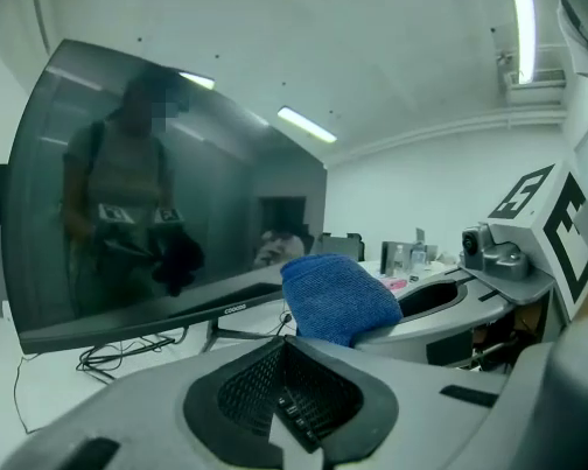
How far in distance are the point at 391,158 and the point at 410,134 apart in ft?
1.828

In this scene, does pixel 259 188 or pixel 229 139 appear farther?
pixel 259 188

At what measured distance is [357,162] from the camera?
11.647 feet

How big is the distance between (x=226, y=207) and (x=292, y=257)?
21.1 centimetres

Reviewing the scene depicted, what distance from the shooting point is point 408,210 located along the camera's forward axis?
281.1 centimetres

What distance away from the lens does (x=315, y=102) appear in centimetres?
275.5

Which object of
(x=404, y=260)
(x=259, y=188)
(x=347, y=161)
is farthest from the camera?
(x=347, y=161)

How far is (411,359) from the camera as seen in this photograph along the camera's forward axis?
0.081m

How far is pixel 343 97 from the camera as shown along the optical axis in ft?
8.508

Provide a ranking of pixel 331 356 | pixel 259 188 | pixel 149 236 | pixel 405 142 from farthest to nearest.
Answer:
1. pixel 405 142
2. pixel 259 188
3. pixel 149 236
4. pixel 331 356

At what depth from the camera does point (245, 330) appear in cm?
39.2

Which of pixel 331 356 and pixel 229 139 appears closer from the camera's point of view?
pixel 331 356

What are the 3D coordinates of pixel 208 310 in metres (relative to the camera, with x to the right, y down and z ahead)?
(-0.133, 0.118, 0.241)

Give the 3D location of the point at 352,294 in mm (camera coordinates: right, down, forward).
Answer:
(43, 42, 120)

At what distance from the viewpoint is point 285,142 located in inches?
14.55

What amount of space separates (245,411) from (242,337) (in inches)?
12.88

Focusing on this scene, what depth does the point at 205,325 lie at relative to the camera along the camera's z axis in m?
0.384

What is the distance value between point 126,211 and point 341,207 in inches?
154.70

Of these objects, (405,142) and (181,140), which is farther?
(405,142)

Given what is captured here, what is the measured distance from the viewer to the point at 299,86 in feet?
7.964

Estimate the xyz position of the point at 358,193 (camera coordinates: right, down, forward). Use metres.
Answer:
(1.328, -0.870, 3.536)

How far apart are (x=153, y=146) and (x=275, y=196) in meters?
0.232

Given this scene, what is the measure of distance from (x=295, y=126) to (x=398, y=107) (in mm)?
1963
